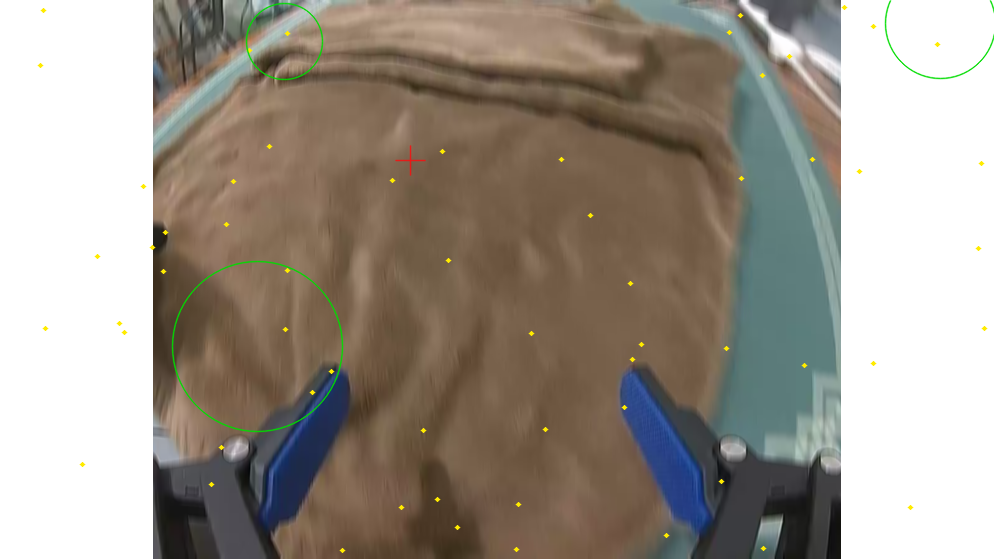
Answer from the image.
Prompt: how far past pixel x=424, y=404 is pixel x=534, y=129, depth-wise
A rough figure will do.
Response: 93 millimetres

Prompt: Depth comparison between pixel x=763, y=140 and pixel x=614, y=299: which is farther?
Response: Pixel x=763, y=140

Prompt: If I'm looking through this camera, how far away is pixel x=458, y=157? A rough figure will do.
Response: 234 millimetres

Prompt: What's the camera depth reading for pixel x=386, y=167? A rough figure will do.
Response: 231 millimetres

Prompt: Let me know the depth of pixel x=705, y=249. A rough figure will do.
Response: 190 millimetres

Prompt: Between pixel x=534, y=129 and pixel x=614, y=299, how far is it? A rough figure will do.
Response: 133 millimetres

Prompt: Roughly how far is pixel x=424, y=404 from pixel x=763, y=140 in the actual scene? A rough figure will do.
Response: 343 millimetres

